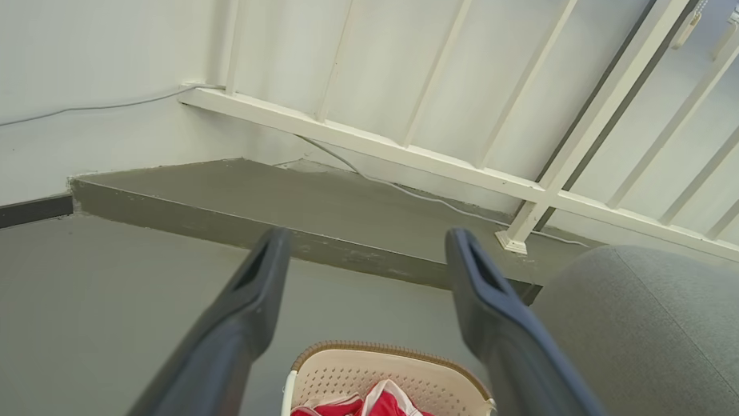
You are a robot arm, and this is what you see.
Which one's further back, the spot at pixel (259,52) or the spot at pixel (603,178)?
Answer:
The spot at pixel (603,178)
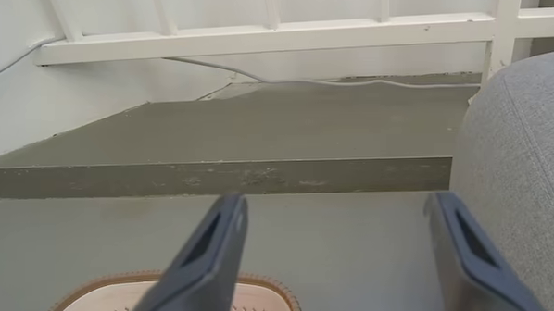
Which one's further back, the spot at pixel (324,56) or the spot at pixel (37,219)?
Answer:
The spot at pixel (324,56)
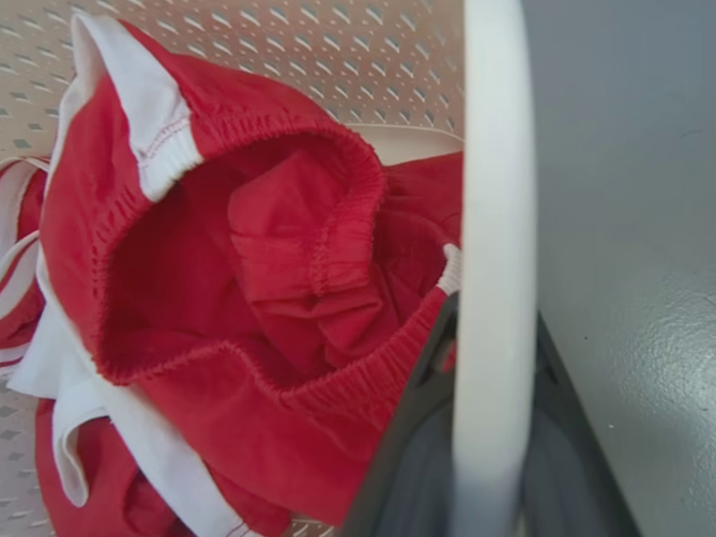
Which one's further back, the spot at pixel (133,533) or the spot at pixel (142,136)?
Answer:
The spot at pixel (133,533)
